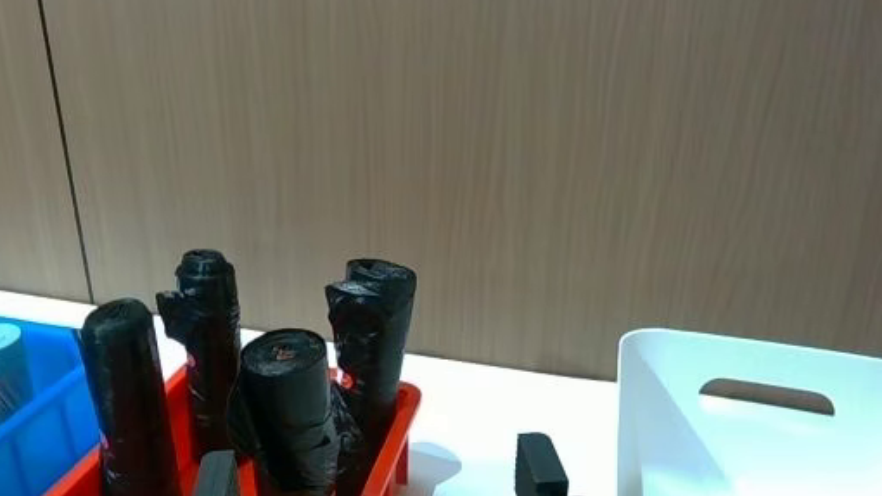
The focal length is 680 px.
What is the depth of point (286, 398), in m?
0.324
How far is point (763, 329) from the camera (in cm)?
55.1
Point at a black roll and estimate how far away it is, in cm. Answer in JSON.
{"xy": [140, 486], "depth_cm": 39.0}
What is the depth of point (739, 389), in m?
0.572
